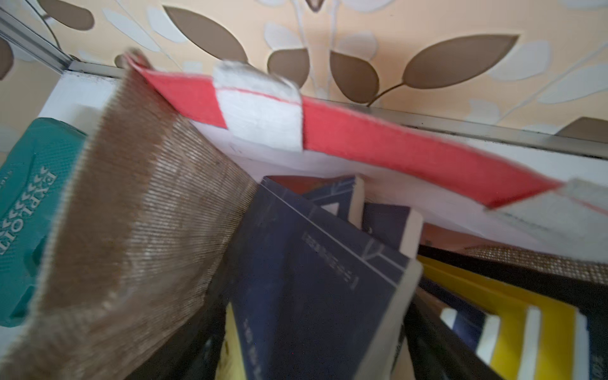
[INFO] the book at (x=319, y=288) vertical displacement from TCP boresight, wrist camera: up 0.5 centimeters
[INFO] the book at (x=319, y=288) depth estimate: 9.8 centimeters
[INFO] the book at (x=319, y=288) lateral offset from jaws: right 0.4 centimeters
